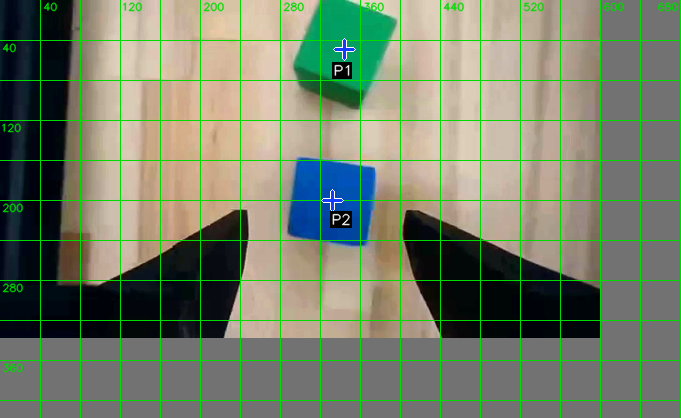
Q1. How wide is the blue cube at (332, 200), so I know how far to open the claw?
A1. about 2.9 cm

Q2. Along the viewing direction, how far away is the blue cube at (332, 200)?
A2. about 10.9 cm

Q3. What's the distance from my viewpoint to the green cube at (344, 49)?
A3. about 11.0 cm

